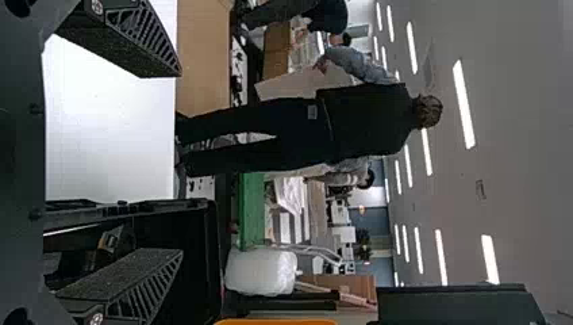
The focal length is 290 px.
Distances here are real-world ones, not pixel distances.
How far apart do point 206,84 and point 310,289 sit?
1989 mm

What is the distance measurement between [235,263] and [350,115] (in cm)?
153.4

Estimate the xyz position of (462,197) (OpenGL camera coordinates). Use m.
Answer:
(2.634, -0.549, -4.476)

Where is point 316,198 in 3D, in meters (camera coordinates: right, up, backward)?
(0.628, -0.906, -7.172)

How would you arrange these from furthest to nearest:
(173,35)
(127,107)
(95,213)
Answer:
1. (173,35)
2. (127,107)
3. (95,213)

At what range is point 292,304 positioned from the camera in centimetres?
218.6

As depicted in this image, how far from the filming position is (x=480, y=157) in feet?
12.366

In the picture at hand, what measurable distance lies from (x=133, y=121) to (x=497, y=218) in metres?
4.047

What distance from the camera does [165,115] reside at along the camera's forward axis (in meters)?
0.591

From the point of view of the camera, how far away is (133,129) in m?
0.498

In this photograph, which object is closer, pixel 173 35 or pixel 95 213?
pixel 95 213

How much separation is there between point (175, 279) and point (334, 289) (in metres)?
2.657

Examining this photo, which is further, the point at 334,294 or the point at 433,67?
the point at 433,67

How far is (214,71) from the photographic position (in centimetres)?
244.3

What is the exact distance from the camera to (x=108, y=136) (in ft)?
1.470

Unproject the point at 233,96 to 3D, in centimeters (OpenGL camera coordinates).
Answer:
(-55.9, 62.0, -282.9)

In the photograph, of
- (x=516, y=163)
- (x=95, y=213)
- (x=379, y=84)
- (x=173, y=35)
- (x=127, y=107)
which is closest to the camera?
(x=95, y=213)

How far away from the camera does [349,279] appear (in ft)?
9.437

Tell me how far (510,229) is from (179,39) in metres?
3.699

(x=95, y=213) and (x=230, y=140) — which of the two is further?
(x=230, y=140)

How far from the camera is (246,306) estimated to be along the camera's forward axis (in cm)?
231.4

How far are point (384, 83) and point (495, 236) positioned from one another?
306.4 cm

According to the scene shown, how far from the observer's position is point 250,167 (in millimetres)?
1734
